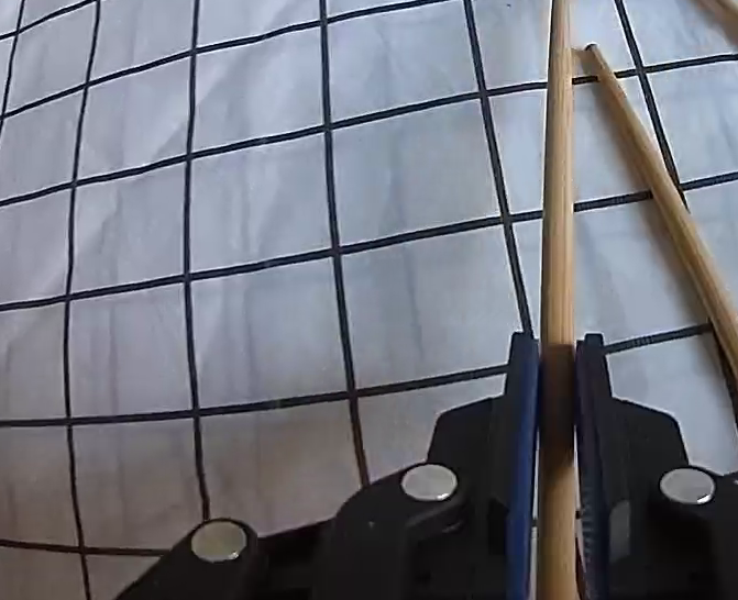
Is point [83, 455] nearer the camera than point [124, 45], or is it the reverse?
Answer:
Point [83, 455].
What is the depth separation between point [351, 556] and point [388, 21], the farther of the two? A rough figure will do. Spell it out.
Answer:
Thirteen centimetres.
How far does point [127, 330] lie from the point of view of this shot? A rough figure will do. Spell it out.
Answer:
Twenty centimetres.
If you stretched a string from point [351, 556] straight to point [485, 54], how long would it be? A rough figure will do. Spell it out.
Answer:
Sixteen centimetres.
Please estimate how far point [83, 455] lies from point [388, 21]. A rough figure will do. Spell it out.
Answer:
Seventeen centimetres.
